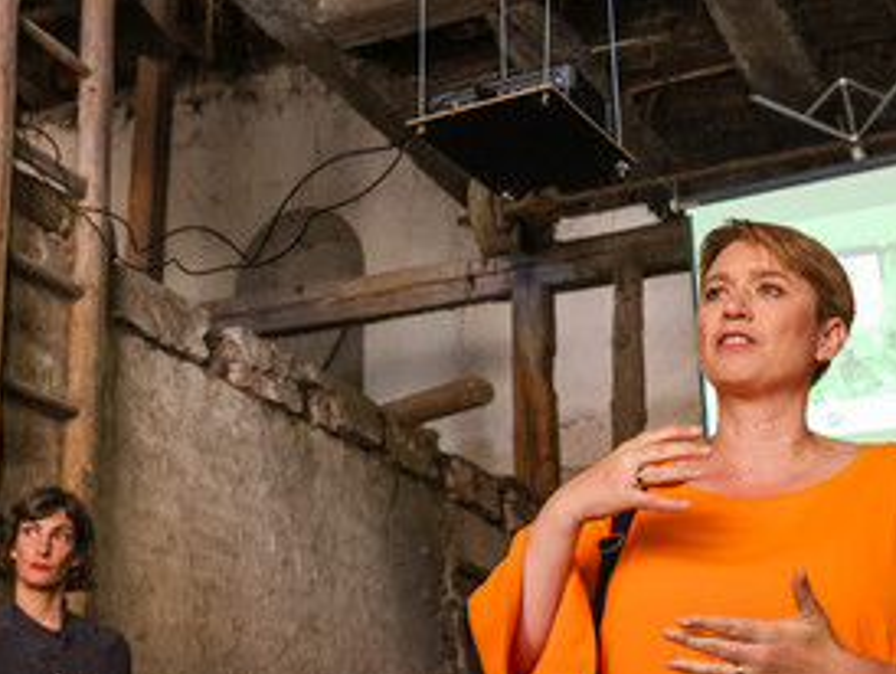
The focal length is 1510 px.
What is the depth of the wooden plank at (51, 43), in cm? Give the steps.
Edges: (20, 20), (88, 74)
Actual size ≈ 29.6 cm
Size in the image = √((88 - 20)² + (74 - 20)²) = 87 px
Distance = focal length · actual size / size in the image = 1510 · 29.6 / 87 = 513.7 cm
